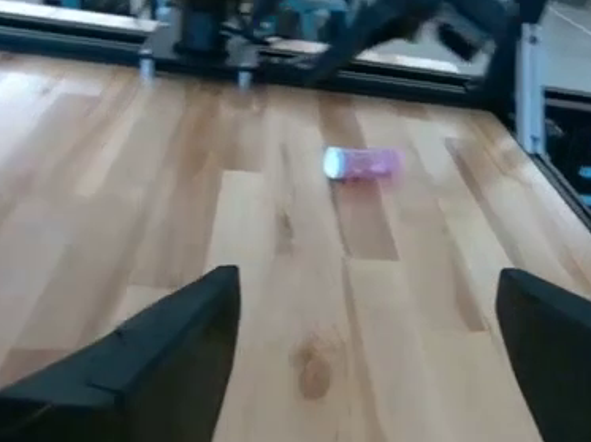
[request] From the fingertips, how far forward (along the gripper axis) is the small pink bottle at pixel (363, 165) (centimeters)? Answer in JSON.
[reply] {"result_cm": 33.3}
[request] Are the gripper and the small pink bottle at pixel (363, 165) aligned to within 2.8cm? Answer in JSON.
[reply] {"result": false}
